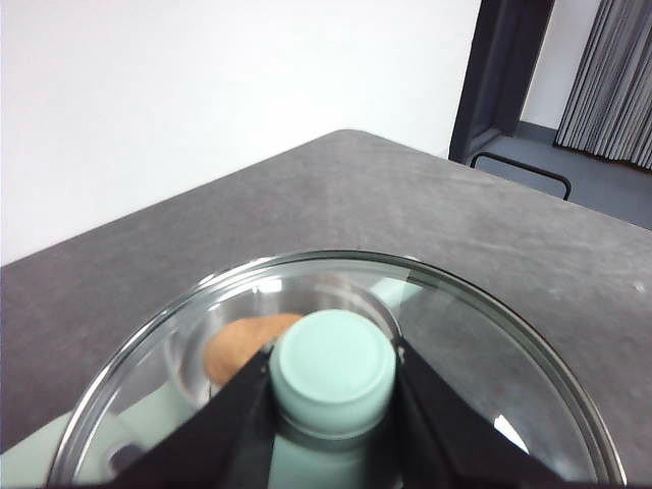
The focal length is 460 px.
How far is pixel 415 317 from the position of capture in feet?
0.598

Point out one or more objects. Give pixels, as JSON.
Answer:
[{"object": "glass", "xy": [246, 347]}]

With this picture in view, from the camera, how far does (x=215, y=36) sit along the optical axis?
658 mm

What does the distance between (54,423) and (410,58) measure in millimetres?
1052

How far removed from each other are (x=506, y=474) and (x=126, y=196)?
2.194ft

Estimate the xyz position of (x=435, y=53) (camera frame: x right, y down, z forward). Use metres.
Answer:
(0.263, -0.495, 1.201)

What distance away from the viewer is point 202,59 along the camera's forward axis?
656 mm

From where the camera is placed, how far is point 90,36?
527mm

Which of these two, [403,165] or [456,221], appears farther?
[403,165]

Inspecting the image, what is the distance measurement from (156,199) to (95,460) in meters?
0.605

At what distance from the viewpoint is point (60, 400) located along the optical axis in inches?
15.98

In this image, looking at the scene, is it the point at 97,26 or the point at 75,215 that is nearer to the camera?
the point at 97,26

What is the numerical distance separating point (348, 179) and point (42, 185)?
45.1 cm

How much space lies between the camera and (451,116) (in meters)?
1.461

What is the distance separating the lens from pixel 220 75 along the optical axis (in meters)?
0.693

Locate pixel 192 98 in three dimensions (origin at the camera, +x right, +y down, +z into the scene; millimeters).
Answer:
(-204, -211, 669)

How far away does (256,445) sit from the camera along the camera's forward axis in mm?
89

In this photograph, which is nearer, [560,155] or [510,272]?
[510,272]
